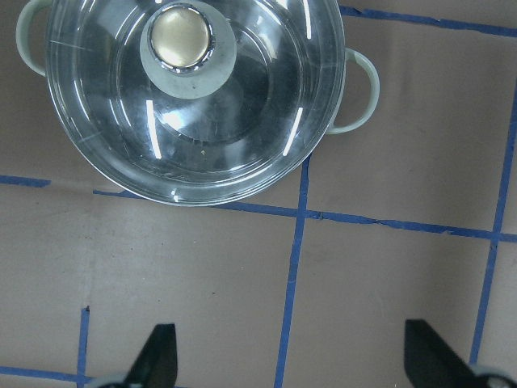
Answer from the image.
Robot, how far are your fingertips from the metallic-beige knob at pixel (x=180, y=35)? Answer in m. The metallic-beige knob at pixel (x=180, y=35) is 0.188 meters away.
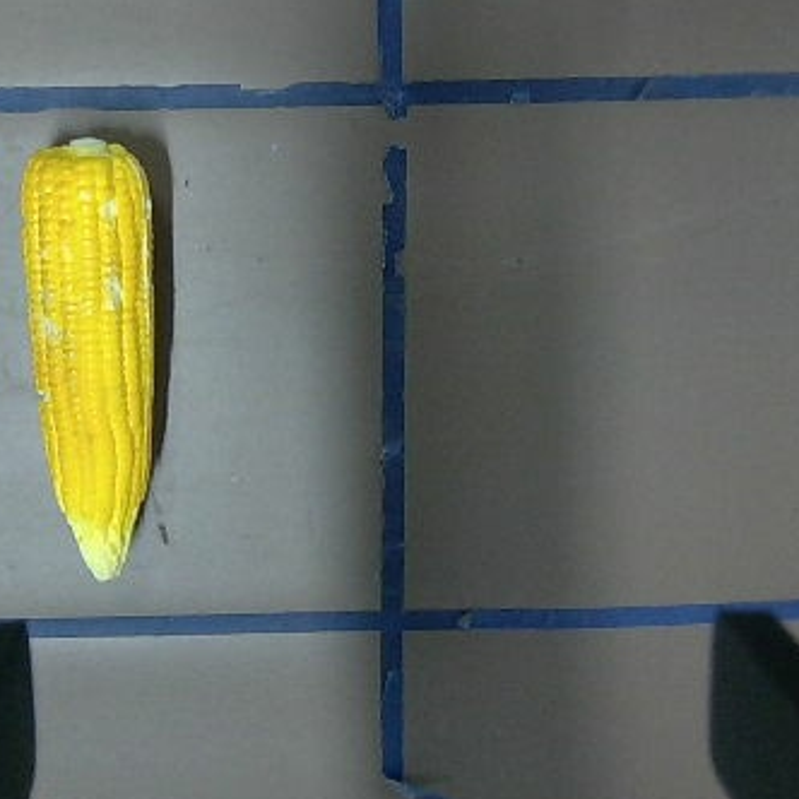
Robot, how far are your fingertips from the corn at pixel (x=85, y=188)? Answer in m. The corn at pixel (x=85, y=188) is 0.282 meters away.
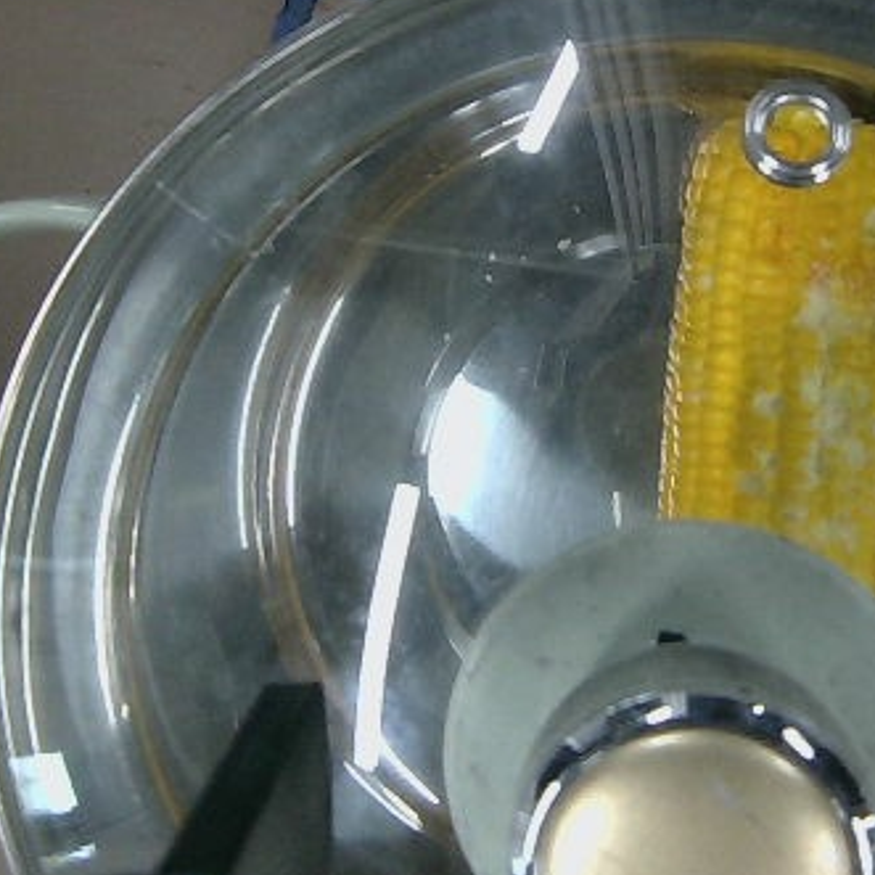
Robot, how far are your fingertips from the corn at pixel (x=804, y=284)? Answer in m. The corn at pixel (x=804, y=284) is 0.094 meters away.
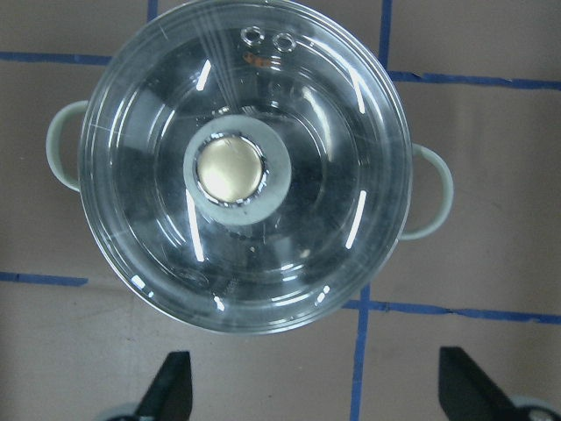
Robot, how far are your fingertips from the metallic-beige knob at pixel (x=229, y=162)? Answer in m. The metallic-beige knob at pixel (x=229, y=162) is 0.118 meters away.
